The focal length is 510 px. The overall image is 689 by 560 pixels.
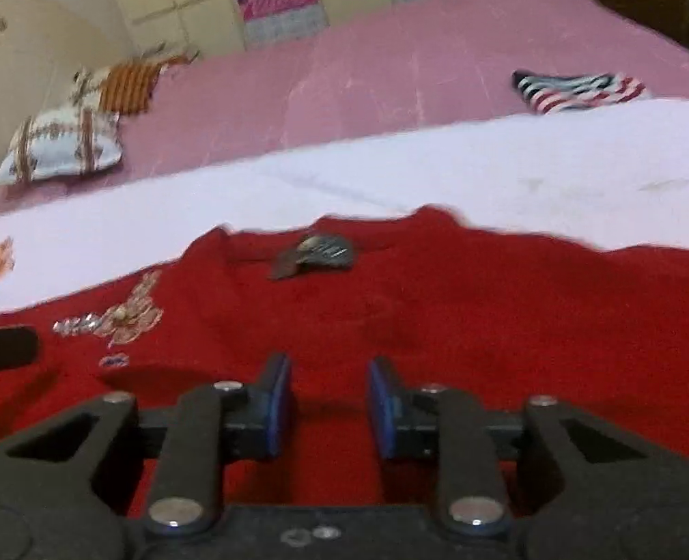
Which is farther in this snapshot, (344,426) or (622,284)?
(622,284)

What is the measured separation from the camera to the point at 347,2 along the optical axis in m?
2.13

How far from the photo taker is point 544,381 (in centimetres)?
16.0

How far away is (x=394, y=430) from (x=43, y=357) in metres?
0.22

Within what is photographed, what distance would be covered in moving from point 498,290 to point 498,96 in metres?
0.78

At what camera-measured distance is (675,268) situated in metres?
0.17

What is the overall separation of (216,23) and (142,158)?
1352 millimetres

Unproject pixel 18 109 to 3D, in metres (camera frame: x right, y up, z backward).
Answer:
(-1.103, 0.561, -1.392)

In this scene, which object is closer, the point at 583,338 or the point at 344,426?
the point at 344,426

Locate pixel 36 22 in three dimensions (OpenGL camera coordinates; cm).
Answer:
(-115.3, 94.7, -146.9)

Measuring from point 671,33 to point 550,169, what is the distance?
308.0 cm

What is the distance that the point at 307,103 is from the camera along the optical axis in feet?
3.48

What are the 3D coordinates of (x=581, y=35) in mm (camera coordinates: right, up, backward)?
(589, 589, -1049)

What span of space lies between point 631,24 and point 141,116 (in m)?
1.53

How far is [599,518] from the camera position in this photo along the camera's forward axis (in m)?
0.06

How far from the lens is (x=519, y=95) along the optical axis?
33.74 inches

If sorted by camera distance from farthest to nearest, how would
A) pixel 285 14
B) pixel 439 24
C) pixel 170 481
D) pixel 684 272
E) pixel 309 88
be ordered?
pixel 285 14
pixel 439 24
pixel 309 88
pixel 684 272
pixel 170 481

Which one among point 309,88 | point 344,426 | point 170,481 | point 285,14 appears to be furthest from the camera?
point 285,14

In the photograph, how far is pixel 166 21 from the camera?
2.18 metres

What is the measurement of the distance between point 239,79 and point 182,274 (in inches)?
57.80

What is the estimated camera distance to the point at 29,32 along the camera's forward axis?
4.684 feet

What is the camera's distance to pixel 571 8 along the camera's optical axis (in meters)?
1.25

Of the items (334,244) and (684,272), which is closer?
(684,272)
